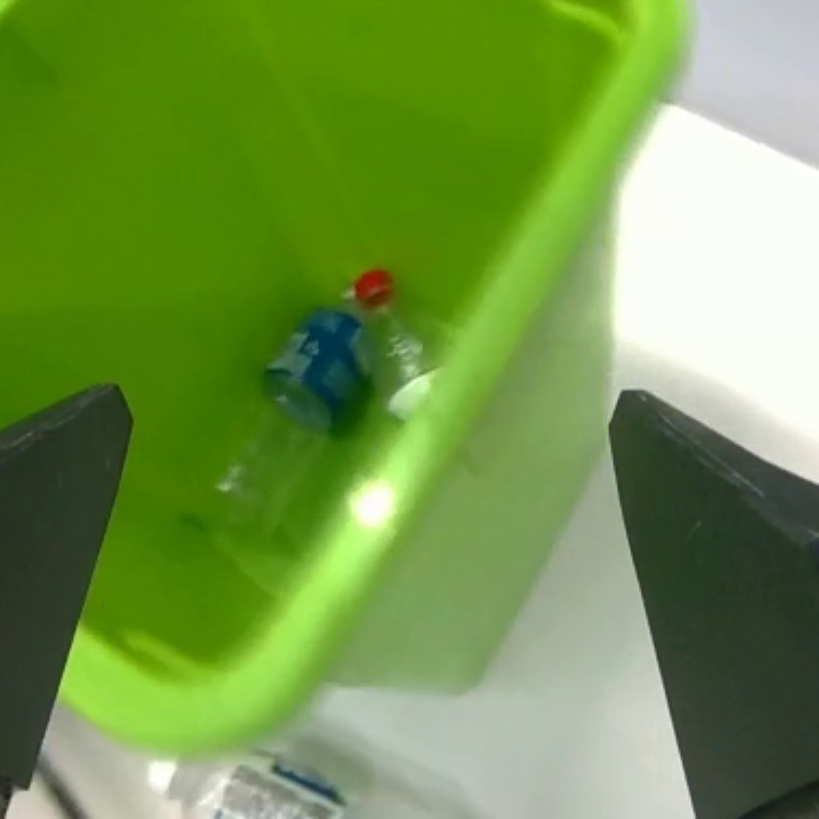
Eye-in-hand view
Determine whether the bin at (252, 87) is within 20 centimeters of the end-effector fingertips. Return a boolean. false
How big is the gap between the gripper tips and the bottle at (406, 369)? ~44.9 centimeters
